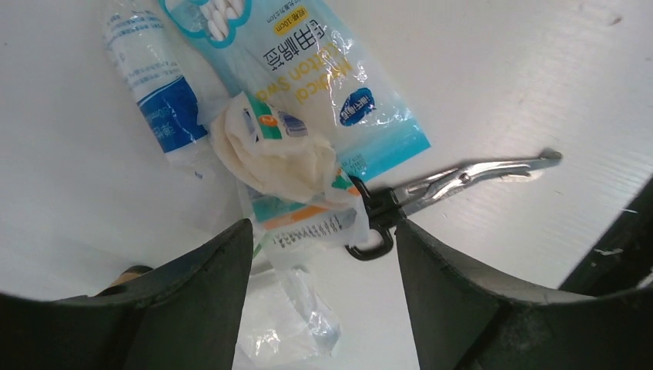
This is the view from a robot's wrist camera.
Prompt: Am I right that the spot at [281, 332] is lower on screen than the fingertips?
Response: yes

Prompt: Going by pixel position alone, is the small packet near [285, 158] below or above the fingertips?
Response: above

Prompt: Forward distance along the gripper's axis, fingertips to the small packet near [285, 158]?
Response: approx. 0.043 m

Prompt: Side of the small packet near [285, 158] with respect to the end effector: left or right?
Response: left

